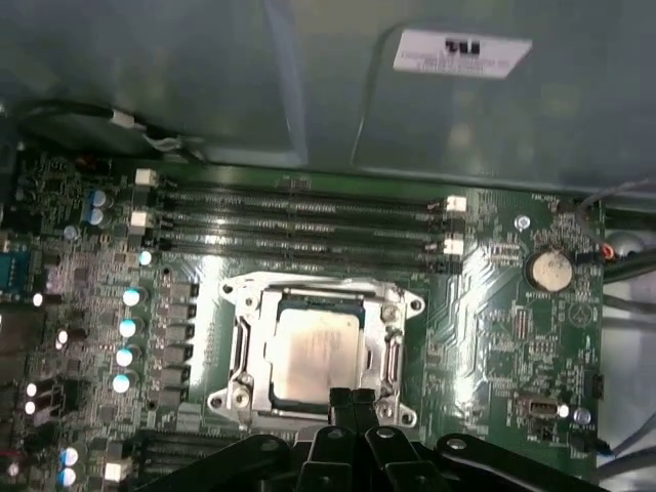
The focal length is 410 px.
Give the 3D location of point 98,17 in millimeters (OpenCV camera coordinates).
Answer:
(-57, -58, 100)

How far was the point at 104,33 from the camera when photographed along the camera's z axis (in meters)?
0.107

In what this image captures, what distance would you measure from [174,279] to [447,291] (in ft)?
0.449

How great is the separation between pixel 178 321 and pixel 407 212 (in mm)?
126

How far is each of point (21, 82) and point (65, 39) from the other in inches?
1.66

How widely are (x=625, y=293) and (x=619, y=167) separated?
90mm

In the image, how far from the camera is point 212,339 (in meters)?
0.201

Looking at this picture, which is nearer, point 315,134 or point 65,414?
point 315,134

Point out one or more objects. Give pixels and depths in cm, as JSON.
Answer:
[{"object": "cpu cover", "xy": [381, 303], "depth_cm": 19.8}]

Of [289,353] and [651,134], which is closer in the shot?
[651,134]

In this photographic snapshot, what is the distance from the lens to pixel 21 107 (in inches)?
6.00

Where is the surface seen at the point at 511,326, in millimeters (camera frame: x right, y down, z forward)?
(94, 38, 204)

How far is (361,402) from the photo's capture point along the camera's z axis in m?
0.141

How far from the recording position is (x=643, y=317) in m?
0.220

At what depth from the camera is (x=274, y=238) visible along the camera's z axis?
0.204 metres

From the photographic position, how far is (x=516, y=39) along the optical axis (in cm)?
9.1

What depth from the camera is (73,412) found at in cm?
19.8

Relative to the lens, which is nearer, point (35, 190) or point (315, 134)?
point (315, 134)
